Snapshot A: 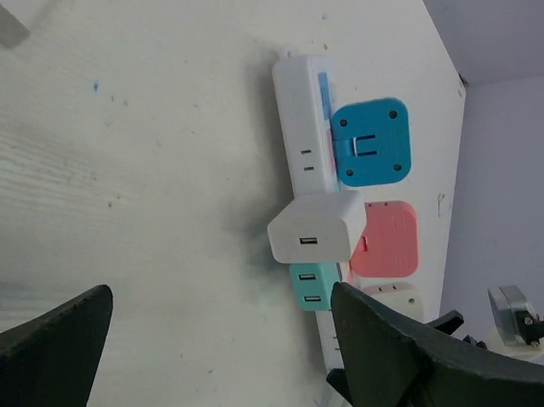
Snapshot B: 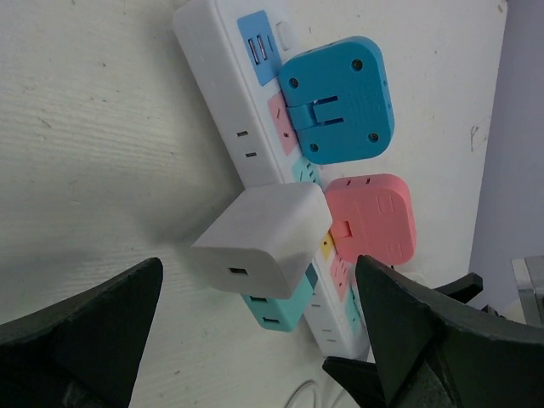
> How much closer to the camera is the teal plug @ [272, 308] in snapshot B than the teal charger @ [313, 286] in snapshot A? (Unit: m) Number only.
0.094
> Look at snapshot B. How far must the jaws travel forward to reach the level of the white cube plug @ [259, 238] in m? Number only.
0.008
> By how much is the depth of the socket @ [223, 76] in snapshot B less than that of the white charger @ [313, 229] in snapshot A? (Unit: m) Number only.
0.073
